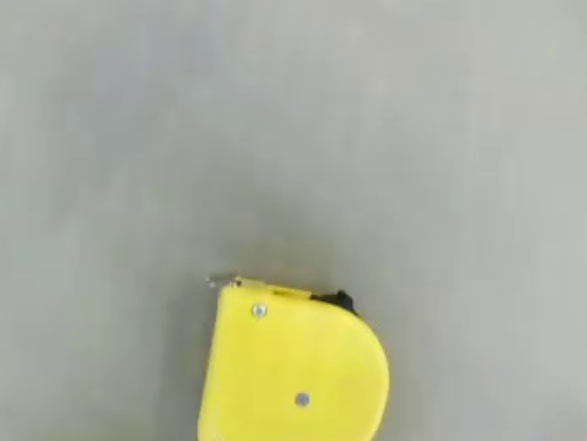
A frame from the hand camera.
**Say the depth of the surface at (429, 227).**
0.203 m.

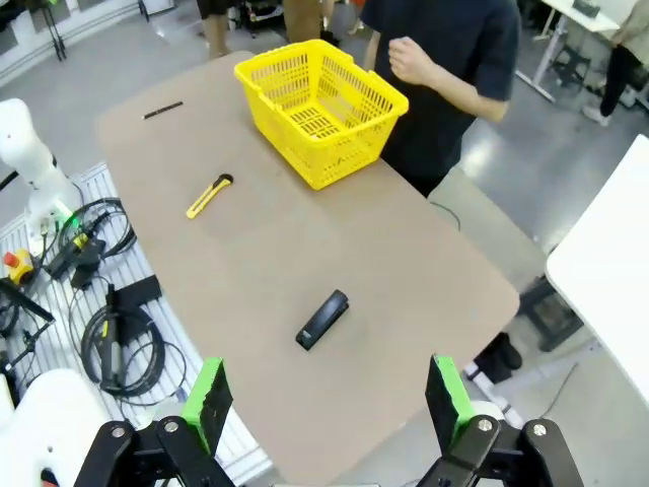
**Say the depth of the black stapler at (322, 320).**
0.629 m.

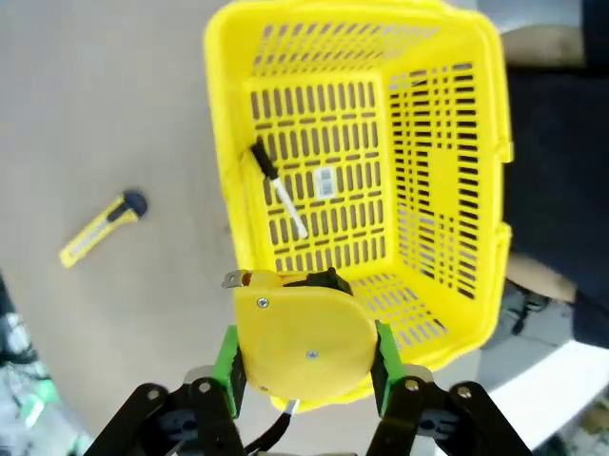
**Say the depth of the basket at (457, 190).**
0.348 m.

